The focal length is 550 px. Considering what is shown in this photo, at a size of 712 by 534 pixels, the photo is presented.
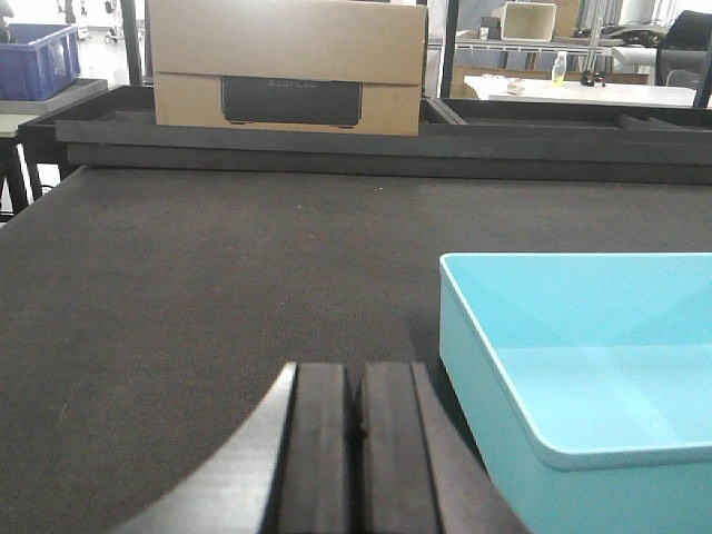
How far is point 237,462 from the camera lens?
0.272ft

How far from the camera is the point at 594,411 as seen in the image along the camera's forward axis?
0.462m

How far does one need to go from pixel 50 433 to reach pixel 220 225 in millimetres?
400

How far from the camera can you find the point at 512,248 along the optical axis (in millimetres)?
753

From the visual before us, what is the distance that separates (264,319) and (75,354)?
6.87 inches

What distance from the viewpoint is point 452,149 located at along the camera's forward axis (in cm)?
98.9

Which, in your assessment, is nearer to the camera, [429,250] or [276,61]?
[429,250]

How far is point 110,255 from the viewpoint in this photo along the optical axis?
26.60 inches

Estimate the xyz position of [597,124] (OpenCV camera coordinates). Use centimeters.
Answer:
(89.4, -42.6, 195.9)

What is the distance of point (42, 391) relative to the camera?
17.86 inches

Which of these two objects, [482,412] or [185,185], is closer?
[482,412]

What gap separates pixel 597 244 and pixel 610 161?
12.27 inches

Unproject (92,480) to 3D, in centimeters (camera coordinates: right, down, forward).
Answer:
(-17.1, 16.0, 37.6)

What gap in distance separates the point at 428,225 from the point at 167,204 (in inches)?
15.53

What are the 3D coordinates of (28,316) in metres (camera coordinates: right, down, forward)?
(-0.315, 0.072, 0.551)

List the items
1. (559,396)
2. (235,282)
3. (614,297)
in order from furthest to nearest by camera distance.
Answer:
(235,282)
(614,297)
(559,396)

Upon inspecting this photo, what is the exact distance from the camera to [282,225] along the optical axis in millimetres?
783

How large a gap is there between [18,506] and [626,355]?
517mm

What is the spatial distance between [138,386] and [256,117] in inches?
23.88

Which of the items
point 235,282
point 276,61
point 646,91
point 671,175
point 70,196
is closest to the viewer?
point 235,282

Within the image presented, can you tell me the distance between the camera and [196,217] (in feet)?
2.604

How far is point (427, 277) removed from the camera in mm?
664

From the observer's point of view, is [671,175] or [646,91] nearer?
[671,175]
